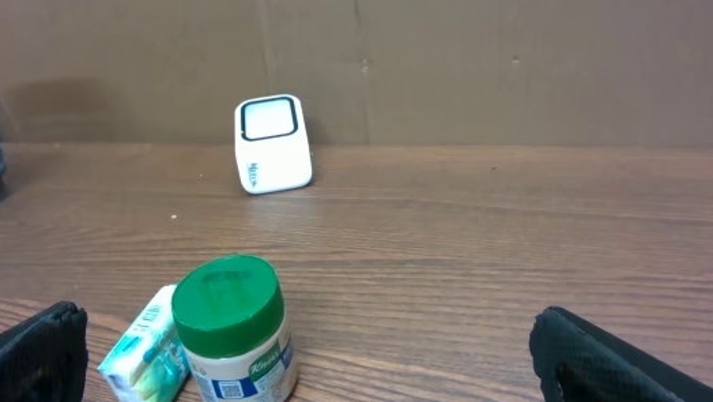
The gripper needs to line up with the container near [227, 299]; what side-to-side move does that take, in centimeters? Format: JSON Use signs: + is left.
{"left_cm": 5.7}
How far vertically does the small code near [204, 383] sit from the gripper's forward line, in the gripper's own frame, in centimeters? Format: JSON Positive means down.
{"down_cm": 15.6}
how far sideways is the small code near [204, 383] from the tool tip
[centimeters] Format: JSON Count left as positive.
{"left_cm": 7.1}
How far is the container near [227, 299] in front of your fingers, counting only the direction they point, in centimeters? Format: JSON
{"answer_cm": 13.1}
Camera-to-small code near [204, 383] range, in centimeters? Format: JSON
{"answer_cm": 26.1}
